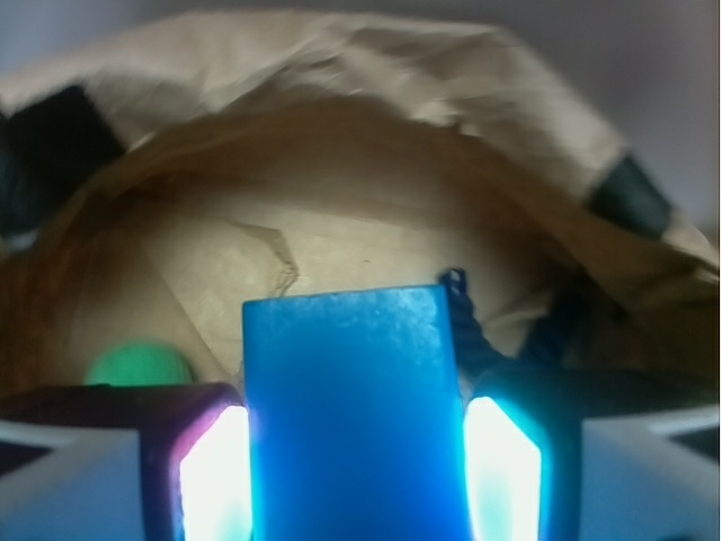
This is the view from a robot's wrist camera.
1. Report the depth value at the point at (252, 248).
~7 in
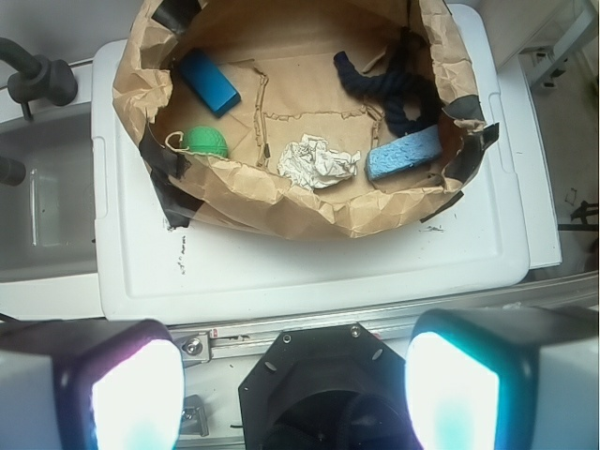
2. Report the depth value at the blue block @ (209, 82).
~11 in
